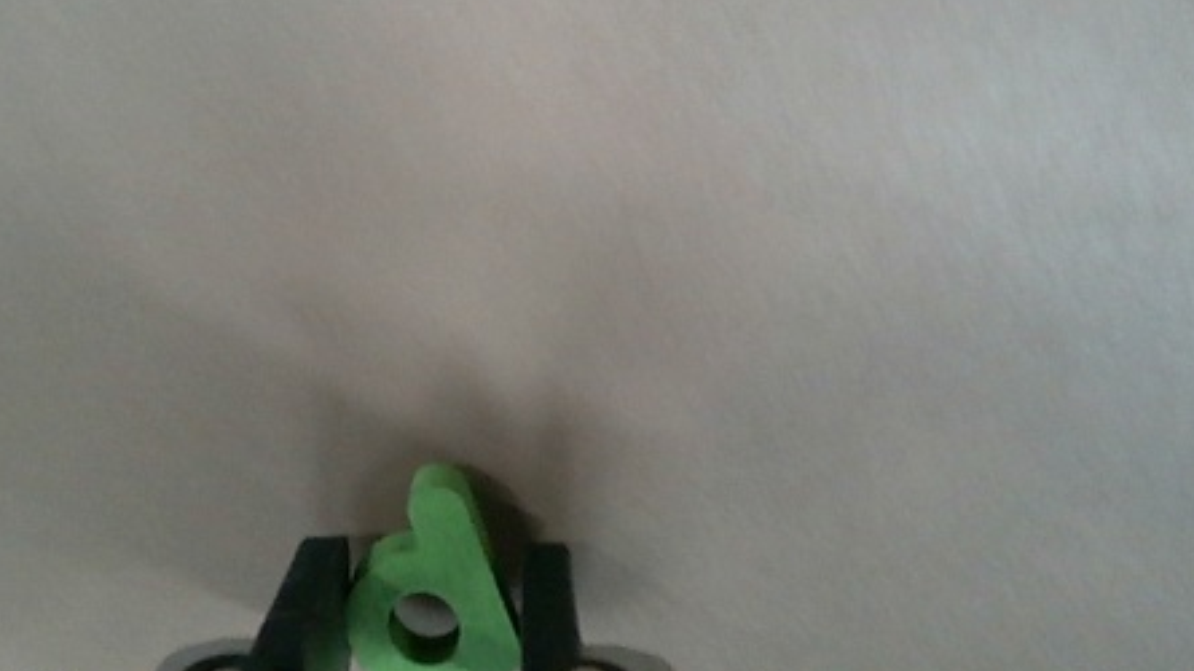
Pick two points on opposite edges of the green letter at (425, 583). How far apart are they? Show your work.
Real size ≈ 2.3 cm
Endpoints: (347, 606), (494, 564)
Size in the image = √((494 − 347)² + (606 − 564)²) = 153 px
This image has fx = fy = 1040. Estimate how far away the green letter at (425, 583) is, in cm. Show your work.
Distance from the camera = focal length × real size / size in the image = 1040 × 2.3 / 153 = 15.6 cm
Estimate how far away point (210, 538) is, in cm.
16.2
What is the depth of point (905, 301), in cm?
14.7
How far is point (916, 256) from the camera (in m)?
0.145
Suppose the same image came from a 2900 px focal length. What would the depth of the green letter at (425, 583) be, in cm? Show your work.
Distance from the camera = focal length × real size / size in the image = 2900 × 2.3 / 153 = 43.6 cm
